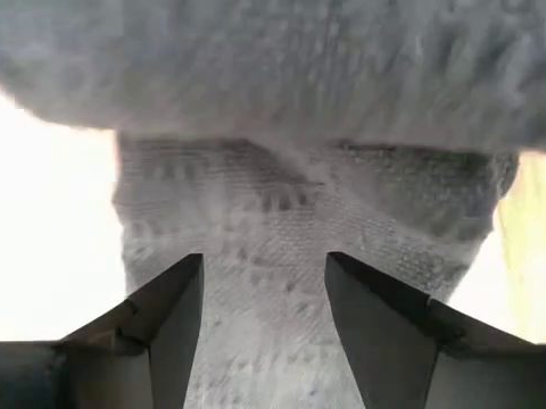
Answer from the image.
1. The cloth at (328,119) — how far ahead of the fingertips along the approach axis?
Around 4 centimeters.
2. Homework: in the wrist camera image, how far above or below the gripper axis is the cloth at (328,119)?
4 centimeters up.
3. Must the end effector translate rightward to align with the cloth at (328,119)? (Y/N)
Y.
